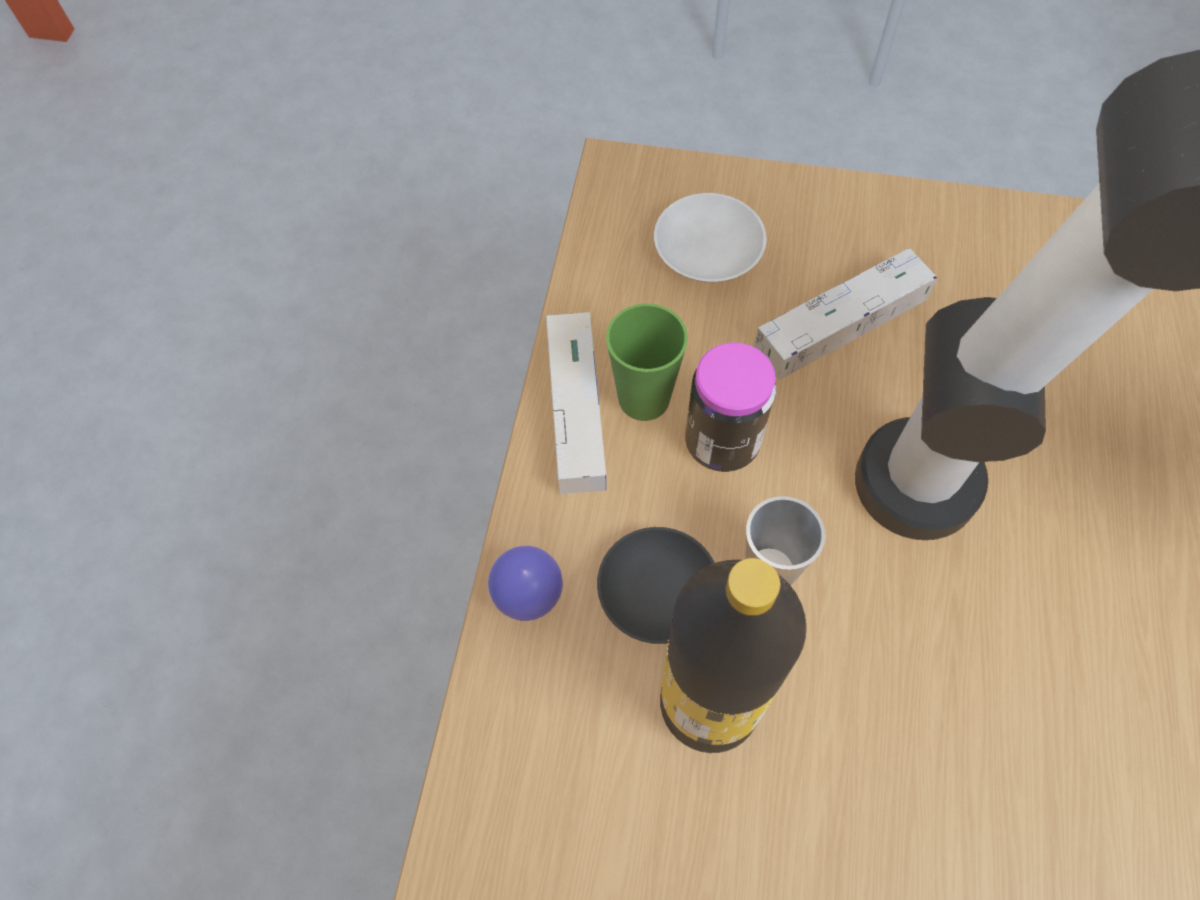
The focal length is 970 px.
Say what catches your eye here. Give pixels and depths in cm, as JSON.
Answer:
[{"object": "bowl", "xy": [710, 237], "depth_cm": 107.4}, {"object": "bottle", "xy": [729, 652], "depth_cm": 60.2}]

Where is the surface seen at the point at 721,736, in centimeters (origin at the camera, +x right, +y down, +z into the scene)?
(9.5, 22.5, 75.9)

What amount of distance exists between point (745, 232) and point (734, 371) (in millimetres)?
277

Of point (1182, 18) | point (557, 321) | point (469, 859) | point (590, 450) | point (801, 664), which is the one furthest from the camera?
point (1182, 18)

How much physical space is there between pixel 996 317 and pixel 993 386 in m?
0.056

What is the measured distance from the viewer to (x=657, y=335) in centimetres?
93.4

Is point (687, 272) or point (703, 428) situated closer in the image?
point (703, 428)

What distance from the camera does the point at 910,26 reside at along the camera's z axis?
7.836 ft

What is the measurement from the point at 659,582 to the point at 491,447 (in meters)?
1.025

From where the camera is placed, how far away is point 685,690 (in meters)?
0.685

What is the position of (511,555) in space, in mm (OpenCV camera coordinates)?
(-77, 92, 846)

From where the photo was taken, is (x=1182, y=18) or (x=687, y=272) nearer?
(x=687, y=272)

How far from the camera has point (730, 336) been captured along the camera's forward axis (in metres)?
1.019

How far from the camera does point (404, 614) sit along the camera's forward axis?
1.724 metres

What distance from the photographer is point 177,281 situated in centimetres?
207.0

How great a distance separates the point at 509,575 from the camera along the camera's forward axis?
0.834 meters

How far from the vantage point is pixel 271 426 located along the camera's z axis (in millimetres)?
1904

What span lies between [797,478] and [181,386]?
4.769 ft
